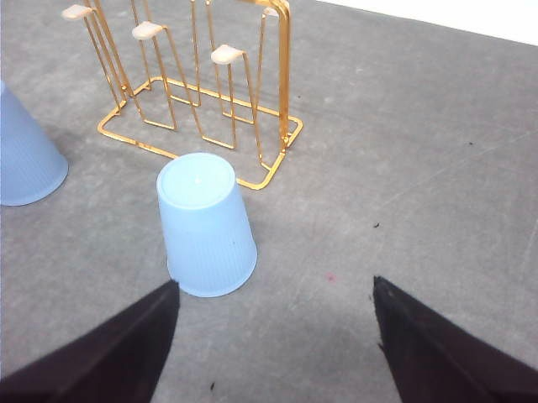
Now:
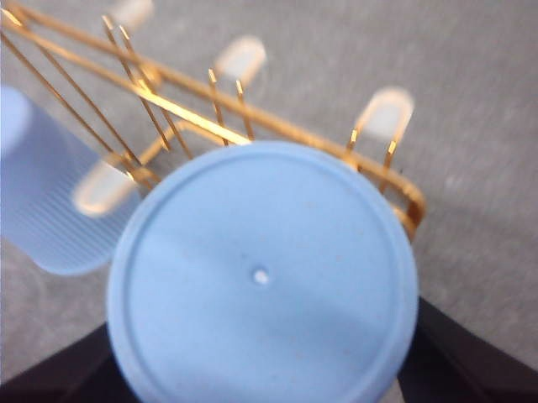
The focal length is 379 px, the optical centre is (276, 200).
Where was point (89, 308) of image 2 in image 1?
[101, 166]
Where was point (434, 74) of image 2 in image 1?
[315, 54]
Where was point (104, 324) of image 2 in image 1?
on the gripper
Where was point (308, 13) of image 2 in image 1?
[238, 28]
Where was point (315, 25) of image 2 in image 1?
[243, 33]
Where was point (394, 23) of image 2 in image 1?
[291, 33]
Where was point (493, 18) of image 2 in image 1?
[348, 30]
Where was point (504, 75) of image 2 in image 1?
[355, 54]
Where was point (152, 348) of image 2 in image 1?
moved
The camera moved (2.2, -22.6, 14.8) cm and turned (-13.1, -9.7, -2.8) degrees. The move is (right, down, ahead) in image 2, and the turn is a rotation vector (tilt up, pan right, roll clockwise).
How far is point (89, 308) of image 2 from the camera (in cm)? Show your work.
Same point in image 1: (101, 166)
Lens distortion: small
With the camera's turn undone = (101, 166) rotated by (13.1, 9.7, 2.8) degrees = (171, 73)
Disparity in y = 73 - 308 = -235 px
Pixels from centre = 73 - 200 = -127 px
Depth = (focal length * move down - pixels from centre * move ahead) / disparity = (379 * (-22.6) - (-127) * 14.8) / (-235) = (-8565.4 - (-1879.6)) / (-235) = -6685.8 / (-235) = 28.5 cm
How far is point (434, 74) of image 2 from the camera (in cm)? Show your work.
Same point in image 1: (315, 54)
Lens distortion: small
With the camera's turn undone = (315, 54) rotated by (13.1, 9.7, 2.8) degrees = (402, -61)
Disparity in y = -61 - 74 = -135 px
Pixels from centre = -61 - 200 = -261 px
Depth = (focal length * move down - pixels from centre * move ahead) / disparity = (379 * (-22.6) - (-261) * 14.8) / (-135) = (-8565.4 - (-3862.8)) / (-135) = -4702.6 / (-135) = 34.8 cm
